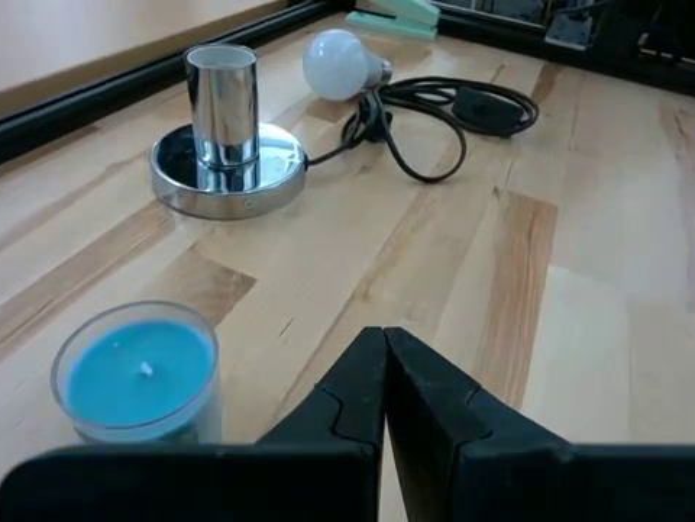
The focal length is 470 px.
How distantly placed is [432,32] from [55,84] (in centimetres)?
43.6

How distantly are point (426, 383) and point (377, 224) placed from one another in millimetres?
222

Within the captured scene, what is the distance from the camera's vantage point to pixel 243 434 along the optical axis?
0.181m

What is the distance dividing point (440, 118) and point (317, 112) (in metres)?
0.107

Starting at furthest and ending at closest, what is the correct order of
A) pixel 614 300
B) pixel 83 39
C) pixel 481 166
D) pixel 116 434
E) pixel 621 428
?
pixel 83 39
pixel 481 166
pixel 614 300
pixel 621 428
pixel 116 434

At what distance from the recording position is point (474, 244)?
289 millimetres

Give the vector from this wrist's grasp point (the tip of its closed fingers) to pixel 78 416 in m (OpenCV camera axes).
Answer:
(-0.089, 0.026, 0.028)

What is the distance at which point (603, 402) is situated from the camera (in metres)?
0.213

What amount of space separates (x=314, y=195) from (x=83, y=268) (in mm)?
142

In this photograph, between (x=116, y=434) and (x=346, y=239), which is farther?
(x=346, y=239)

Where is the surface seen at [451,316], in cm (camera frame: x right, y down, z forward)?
(5.3, 2.9, 24.1)

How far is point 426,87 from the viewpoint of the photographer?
0.440 metres

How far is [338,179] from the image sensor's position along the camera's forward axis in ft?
1.072

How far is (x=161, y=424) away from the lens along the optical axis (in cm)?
14.0

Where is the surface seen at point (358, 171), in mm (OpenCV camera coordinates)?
(8, -63, 337)

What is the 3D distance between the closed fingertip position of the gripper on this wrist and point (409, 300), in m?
0.138

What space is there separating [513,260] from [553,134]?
0.669 feet

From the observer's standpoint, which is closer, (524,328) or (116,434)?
(116,434)

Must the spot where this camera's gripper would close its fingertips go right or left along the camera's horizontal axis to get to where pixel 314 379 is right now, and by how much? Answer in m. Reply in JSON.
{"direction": "left", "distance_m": 0.023}

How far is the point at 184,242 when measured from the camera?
0.849 feet

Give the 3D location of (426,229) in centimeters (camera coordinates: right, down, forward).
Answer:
(4.9, -1.9, 29.5)

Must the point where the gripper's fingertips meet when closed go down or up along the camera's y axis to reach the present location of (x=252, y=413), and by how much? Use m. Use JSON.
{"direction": "down", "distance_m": 0.041}

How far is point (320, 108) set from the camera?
409 millimetres

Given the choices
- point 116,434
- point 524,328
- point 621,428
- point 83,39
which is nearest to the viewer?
point 116,434

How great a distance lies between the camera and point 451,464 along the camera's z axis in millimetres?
61

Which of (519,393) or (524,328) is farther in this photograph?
(524,328)

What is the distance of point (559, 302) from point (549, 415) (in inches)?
3.00
